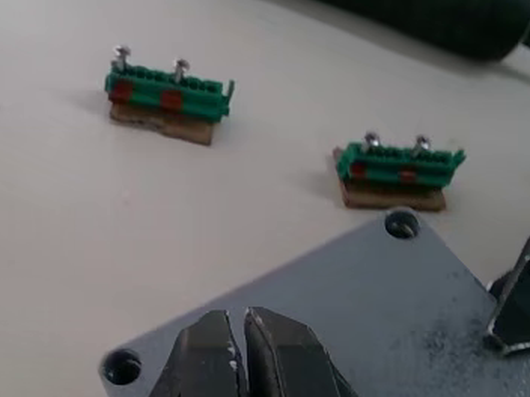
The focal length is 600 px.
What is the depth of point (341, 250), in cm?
12.6
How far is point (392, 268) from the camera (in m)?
0.12
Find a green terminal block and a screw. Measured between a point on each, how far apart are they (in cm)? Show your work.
Green terminal block: at (419, 166), depth ≈ 22.6 cm
Screw: at (122, 50), depth ≈ 22.4 cm
Difference in the image plane ≈ 12.1 cm
Depth difference = 22.6 - 22.4 = 0.2 cm
Distance = sqrt(difference in the image plane^2 + depth difference^2) = sqrt(12.1^2 + 0.2^2) = 12.1 cm
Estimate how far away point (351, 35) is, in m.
0.29
